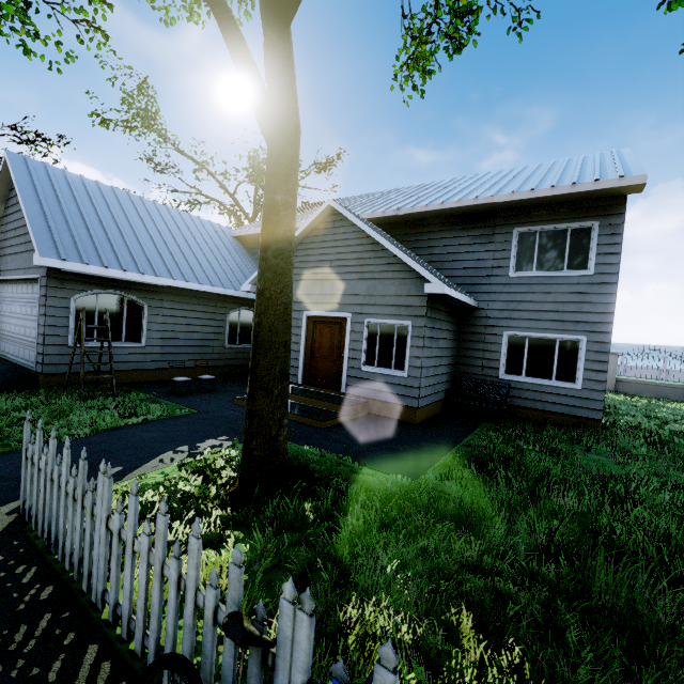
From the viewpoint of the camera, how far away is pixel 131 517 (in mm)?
2422

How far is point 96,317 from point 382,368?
817 centimetres

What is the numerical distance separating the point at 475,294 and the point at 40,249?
11699 mm

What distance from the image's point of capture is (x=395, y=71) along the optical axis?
7285 mm

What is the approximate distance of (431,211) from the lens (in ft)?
35.4

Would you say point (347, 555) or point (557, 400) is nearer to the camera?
point (347, 555)

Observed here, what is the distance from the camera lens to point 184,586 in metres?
2.08

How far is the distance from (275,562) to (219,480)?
165 cm

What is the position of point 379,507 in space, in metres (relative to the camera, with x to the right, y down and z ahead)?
(0.47, 2.05, 4.25)

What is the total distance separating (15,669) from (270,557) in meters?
1.81

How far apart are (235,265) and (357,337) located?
300 inches

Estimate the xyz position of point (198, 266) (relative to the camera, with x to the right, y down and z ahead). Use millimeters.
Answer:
(-5215, -2733, 12406)

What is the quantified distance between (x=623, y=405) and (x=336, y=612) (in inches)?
612

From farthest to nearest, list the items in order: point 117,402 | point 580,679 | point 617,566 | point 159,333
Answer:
point 159,333
point 117,402
point 617,566
point 580,679

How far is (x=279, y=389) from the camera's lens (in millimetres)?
4406

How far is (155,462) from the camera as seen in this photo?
5.21 metres

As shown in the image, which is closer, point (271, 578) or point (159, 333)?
point (271, 578)

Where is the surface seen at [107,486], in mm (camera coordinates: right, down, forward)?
(-1811, 1118, 2641)

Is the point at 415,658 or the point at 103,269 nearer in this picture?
the point at 415,658

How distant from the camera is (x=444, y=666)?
2379 millimetres

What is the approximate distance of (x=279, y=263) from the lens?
443 centimetres

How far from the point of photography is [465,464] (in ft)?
19.4

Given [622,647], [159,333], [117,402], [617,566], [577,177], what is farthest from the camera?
[159,333]
